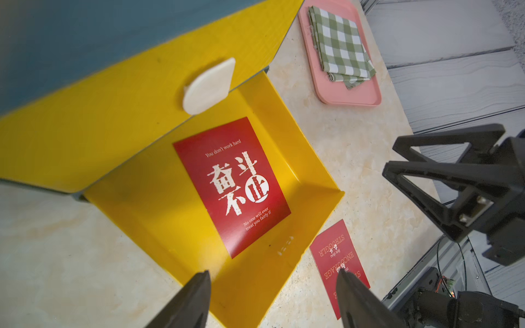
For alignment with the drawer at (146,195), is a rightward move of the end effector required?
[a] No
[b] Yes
[a] No

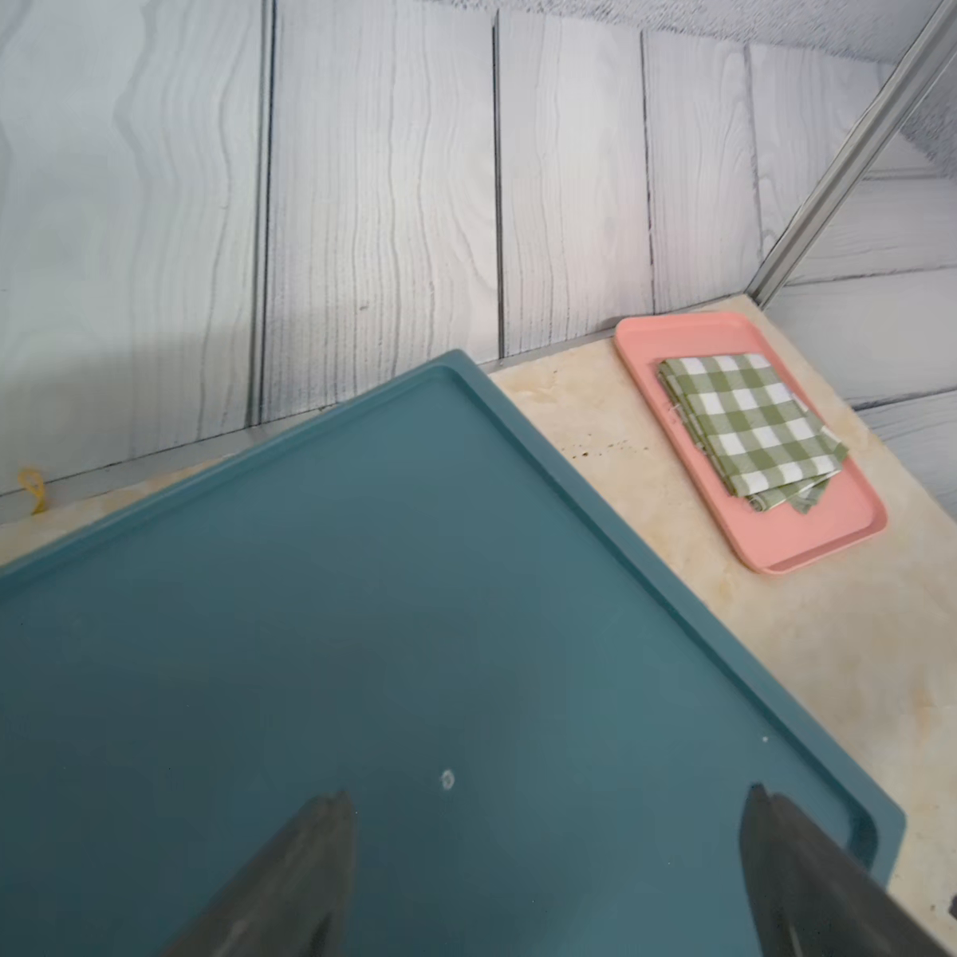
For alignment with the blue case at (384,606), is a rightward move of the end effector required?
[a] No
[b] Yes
[a] No

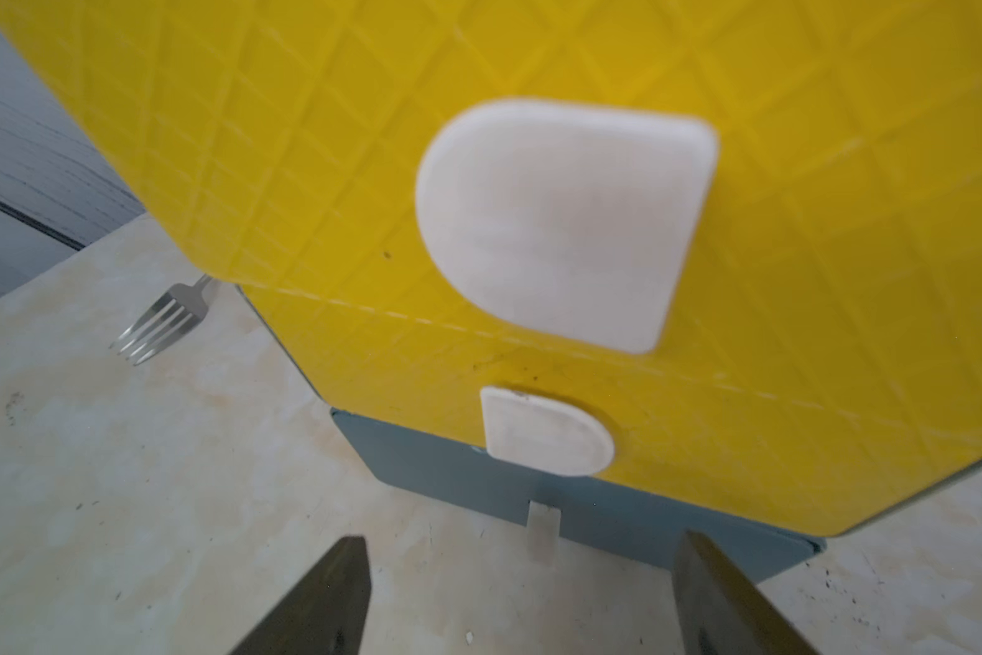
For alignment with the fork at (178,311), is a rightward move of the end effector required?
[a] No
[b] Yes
[a] No

